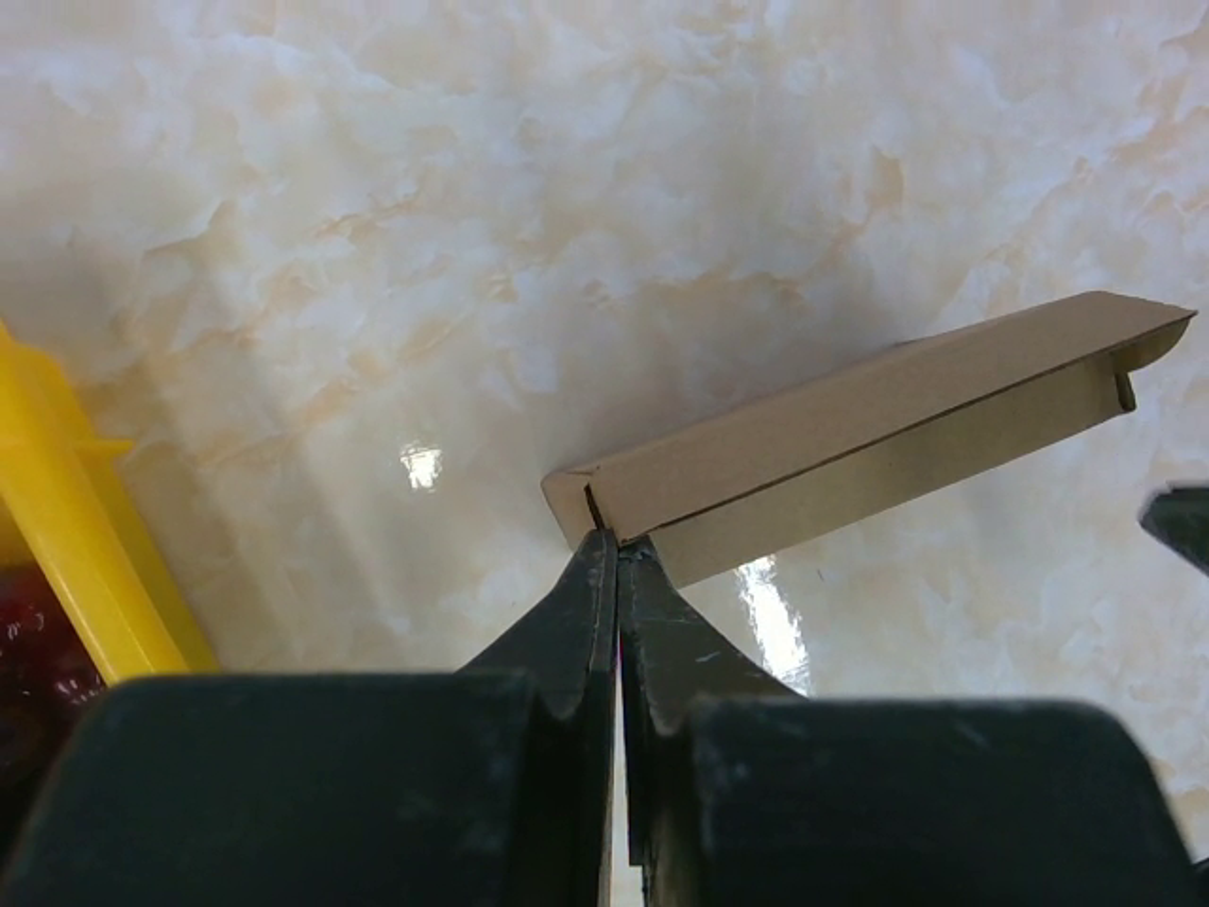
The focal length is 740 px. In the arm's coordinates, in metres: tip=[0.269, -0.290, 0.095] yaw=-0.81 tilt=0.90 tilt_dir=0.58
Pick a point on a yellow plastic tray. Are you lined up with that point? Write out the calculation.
Yellow plastic tray: pixel (68, 518)
Spot straight below the gripper: (566, 520)
Gap right in the image ≈ -0.111 m
Gap up in the image ≈ 0.006 m
Image right, in the arm's axes = (cos(yaw), sin(yaw)) = (cos(-0.81), sin(-0.81)) = (0.689, -0.724)
Image up, in the arm's axes = (-sin(yaw), cos(yaw)) = (0.724, 0.689)
Move = gap right · image right + gap up · image up = -0.111 · (0.689, -0.724) + 0.006 · (0.724, 0.689) = (-0.072, 0.084) m
New position = tip + move = (0.269, -0.290) + (-0.072, 0.084) = (0.197, -0.206) m
Length of the move = √((-0.072)² + 0.084²) = 0.111 m
Lined up (within 0.02 m)? 0.111 ≥ 0.02, so no
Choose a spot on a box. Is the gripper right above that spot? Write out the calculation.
Box: pixel (930, 414)
Spot straight below the gripper: (566, 520)
Gap right in the image ≈ 0.058 m
Gap up in the image ≈ 0.026 m
Image right, in the arm's axes = (cos(yaw), sin(yaw)) = (cos(-0.81), sin(-0.81)) = (0.689, -0.724)
Image up, in the arm's axes = (-sin(yaw), cos(yaw)) = (0.724, 0.689)
Move = gap right · image right + gap up · image up = 0.058 · (0.689, -0.724) + 0.026 · (0.724, 0.689) = (0.059, -0.024) m
New position = tip + move = (0.269, -0.290) + (0.059, -0.024) = (0.328, -0.314) m
Length of the move = √(0.059² + (-0.024)²) = 0.064 m
Lined up (within 0.02 m)? 0.064 ≥ 0.02, so no
